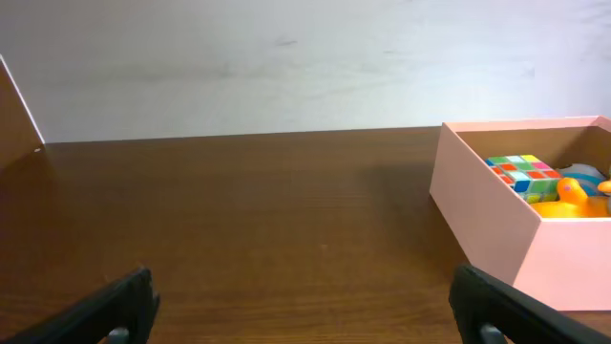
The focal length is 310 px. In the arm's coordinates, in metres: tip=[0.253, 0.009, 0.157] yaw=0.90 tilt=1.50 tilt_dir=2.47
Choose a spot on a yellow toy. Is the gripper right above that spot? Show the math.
Yellow toy: at (576, 205)
Spot straight below the gripper: below the picture
Error right in the picture: about 0.243 m
Error up in the picture: about 0.163 m
Picture right, in the arm's axes = (cos(yaw), sin(yaw)) = (cos(0.90), sin(0.90)) = (0.622, 0.783)
Picture up, in the arm's axes = (-sin(yaw), cos(yaw)) = (-0.783, 0.622)
Move = error right * picture right + error up * picture up = 0.243 * (0.622, 0.783) + 0.163 * (-0.783, 0.622) = (0.024, 0.292) m
Goal = tip + move = (0.253, 0.009) + (0.024, 0.292) = (0.277, 0.301) m
Distance to move = sqrt(0.024^2 + 0.292^2) = 0.293 m
Lined up (within 0.02 m)? 0.293 >= 0.02, so no
